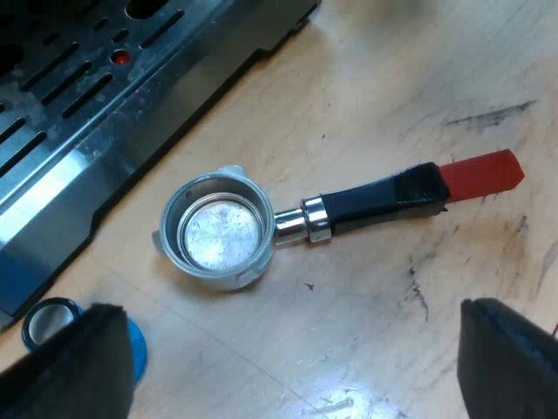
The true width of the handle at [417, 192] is 0.023 meters.
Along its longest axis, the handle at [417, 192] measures 0.068 meters.
